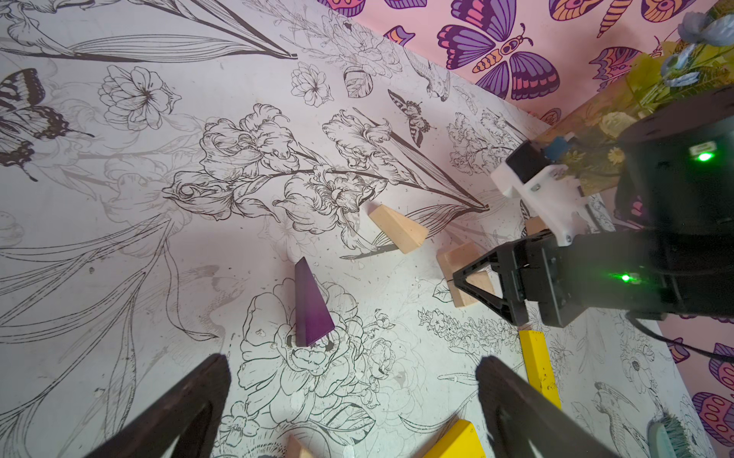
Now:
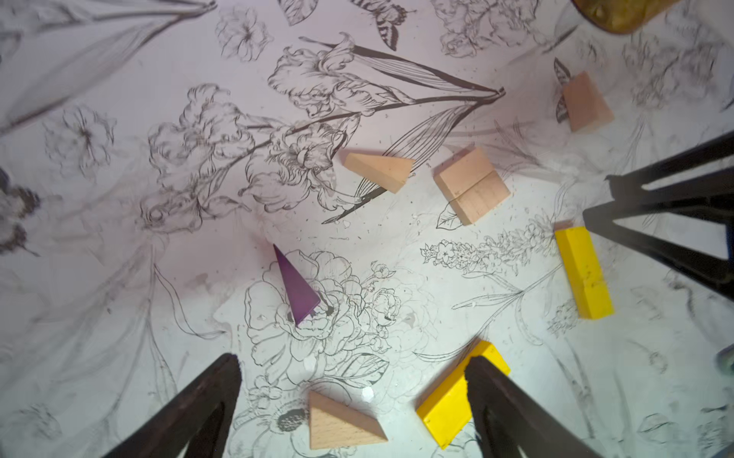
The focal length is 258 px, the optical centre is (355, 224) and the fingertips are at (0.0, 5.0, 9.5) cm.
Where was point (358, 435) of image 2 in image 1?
out of view
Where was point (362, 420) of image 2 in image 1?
out of view
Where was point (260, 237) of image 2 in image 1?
[282, 249]
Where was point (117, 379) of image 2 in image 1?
[62, 359]
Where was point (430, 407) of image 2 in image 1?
out of view
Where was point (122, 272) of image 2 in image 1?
[127, 234]
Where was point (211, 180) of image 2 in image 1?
[252, 181]
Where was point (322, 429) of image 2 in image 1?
out of view
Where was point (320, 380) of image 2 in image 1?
[303, 424]
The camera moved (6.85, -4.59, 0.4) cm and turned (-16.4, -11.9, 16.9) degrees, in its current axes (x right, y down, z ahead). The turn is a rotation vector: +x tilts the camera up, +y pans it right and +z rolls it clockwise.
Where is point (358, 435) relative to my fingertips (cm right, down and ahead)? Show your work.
Match in image 1: out of view, so can't triangulate
Depth ≈ 19.3 cm
Right of the camera ≈ 0.2 cm
Down from the camera ≈ 14.9 cm
Offset = (right, down, depth) − fingertips = (0.2, 14.9, 19.3) − (0.0, 5.0, 9.5) = (0.2, 9.9, 9.8) cm
Between the fingers? no
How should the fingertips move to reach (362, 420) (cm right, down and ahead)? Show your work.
Match in image 1: out of view, so can't triangulate
Depth ≈ 21.0 cm
Right of the camera ≈ 0.6 cm
Down from the camera ≈ 15.0 cm
Offset = (right, down, depth) − fingertips = (0.6, 15.0, 21.0) − (0.0, 5.0, 9.5) = (0.6, 10.0, 11.5) cm
Between the fingers? no
